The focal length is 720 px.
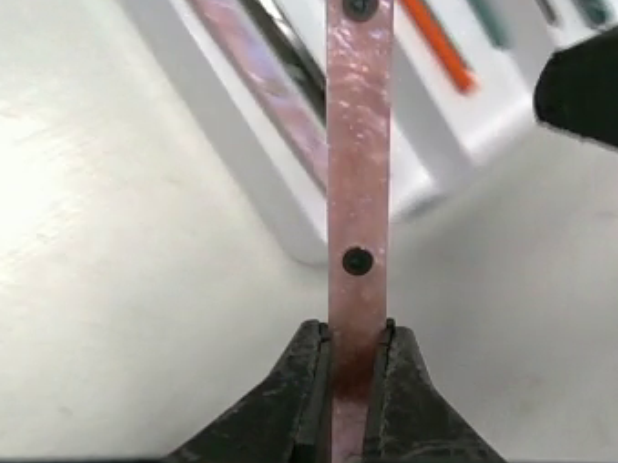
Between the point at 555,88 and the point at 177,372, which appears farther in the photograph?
the point at 177,372

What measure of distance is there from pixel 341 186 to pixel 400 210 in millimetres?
186

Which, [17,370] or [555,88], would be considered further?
[17,370]

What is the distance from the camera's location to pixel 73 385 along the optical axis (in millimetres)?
254

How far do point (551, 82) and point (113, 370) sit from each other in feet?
0.623

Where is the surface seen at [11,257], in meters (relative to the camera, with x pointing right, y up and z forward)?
(-0.100, -0.009, 0.253)

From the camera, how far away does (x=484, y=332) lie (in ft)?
1.080

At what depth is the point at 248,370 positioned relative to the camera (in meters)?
0.280

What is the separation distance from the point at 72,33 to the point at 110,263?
0.085m

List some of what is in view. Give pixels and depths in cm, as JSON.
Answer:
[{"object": "pink-handled utensil", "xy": [254, 51], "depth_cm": 29.8}, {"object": "orange chopstick", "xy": [422, 22], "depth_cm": 33.4}, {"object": "pink-handled metal spoon", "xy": [360, 126], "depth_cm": 12.9}]

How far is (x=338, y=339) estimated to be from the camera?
137 mm

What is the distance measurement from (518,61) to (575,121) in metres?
0.245

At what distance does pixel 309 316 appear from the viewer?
0.294 meters

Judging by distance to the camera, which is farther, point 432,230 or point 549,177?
point 549,177

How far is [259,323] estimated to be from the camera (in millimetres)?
285

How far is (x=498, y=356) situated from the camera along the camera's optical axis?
0.331 m

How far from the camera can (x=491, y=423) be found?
12.75 inches

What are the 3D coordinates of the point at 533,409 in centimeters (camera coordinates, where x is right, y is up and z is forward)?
(10.9, -8.6, 33.5)
